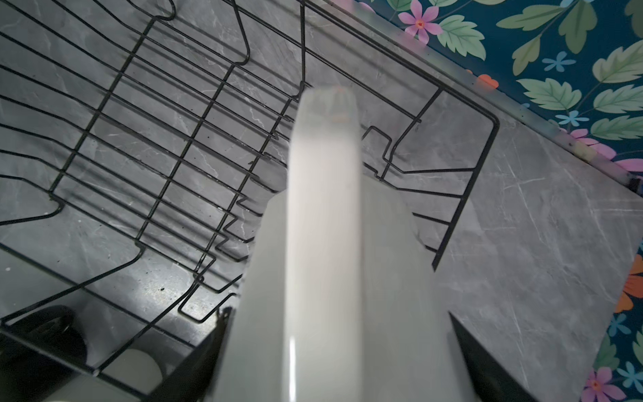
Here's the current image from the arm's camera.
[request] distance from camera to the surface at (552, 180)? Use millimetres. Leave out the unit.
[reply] 308
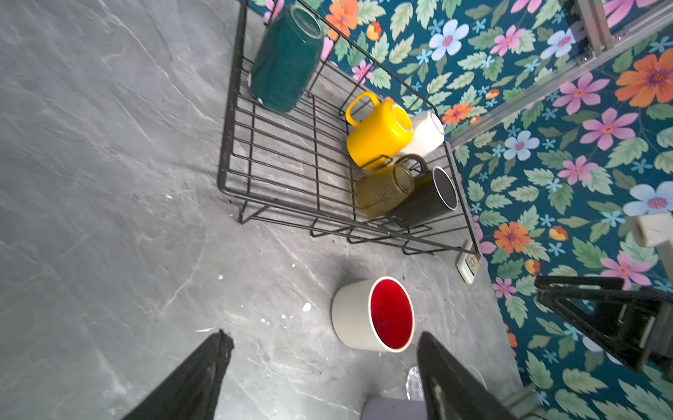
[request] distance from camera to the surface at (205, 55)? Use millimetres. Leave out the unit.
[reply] 362
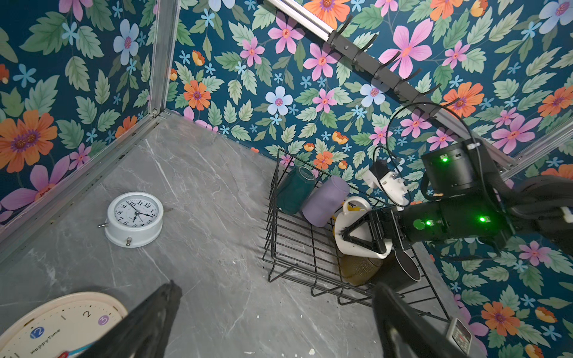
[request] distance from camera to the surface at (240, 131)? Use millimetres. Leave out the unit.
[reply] 718
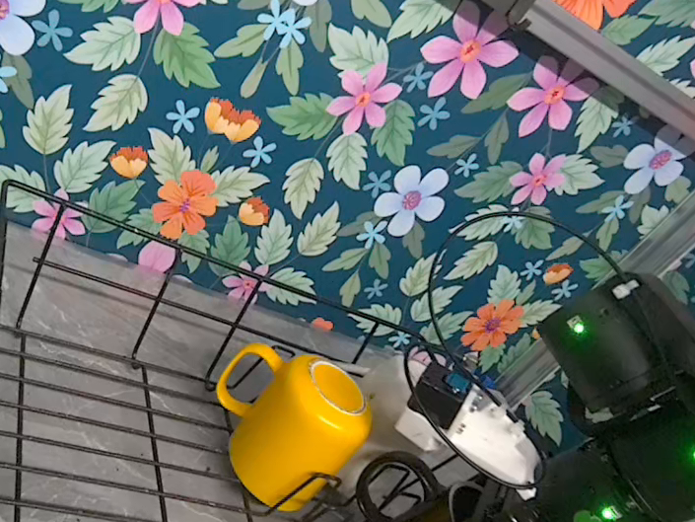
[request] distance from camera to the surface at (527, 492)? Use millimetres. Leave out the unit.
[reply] 470
